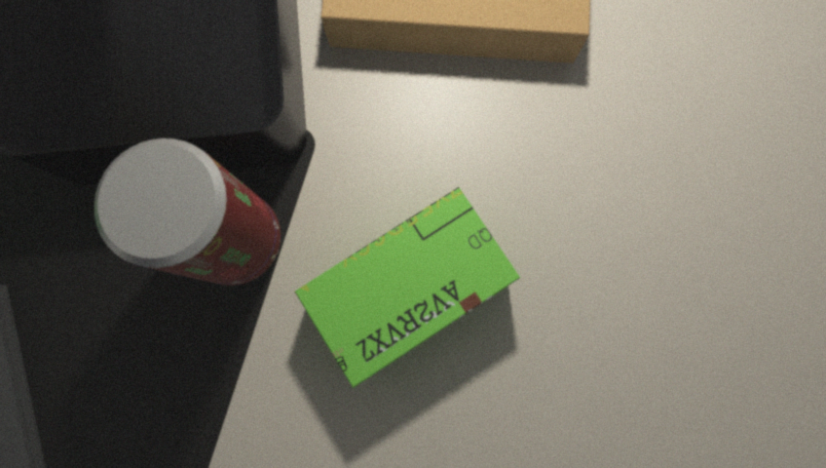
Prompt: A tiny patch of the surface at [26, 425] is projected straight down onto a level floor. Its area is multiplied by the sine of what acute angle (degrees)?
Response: 0

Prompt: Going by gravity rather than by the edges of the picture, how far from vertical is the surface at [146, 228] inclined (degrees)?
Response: 90

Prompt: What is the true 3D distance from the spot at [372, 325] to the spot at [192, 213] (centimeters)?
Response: 12.3

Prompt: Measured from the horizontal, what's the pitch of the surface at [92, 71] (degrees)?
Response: 0

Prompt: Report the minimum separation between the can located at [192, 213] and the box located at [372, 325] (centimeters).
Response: 3.4

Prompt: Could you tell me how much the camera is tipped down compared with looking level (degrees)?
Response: 80

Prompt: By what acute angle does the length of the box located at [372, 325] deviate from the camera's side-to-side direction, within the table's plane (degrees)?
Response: 33

